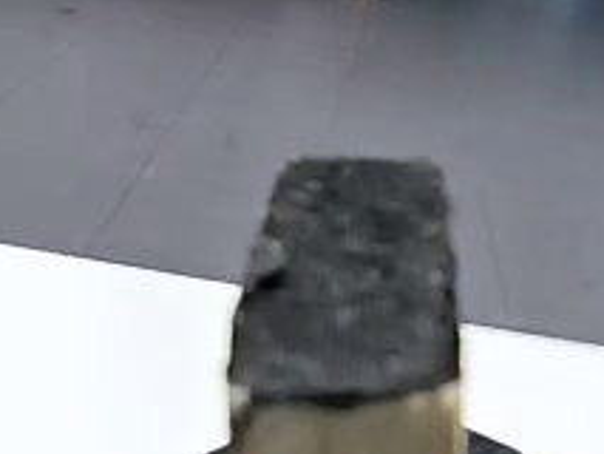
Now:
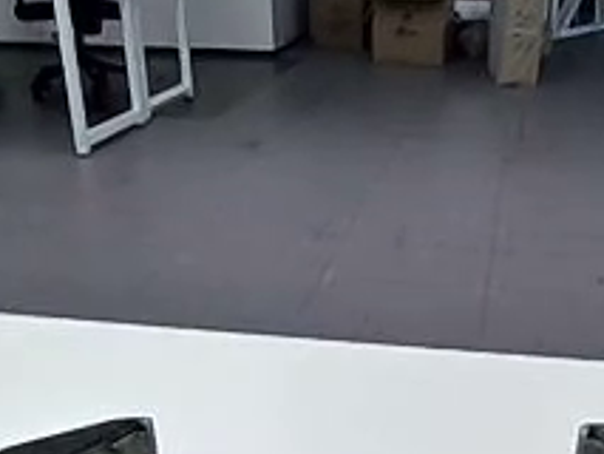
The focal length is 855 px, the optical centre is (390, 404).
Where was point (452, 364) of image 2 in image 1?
hidden
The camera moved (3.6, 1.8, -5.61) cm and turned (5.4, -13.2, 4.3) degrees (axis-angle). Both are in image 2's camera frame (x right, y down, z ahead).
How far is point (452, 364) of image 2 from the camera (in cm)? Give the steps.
Match in image 1: hidden, so can't triangulate
Depth by eye ≈ 47.0 cm
